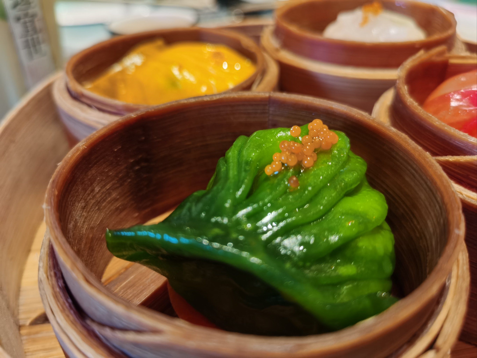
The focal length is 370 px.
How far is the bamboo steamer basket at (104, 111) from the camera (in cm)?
17.9
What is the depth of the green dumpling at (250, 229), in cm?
9.8
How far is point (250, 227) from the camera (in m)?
0.081
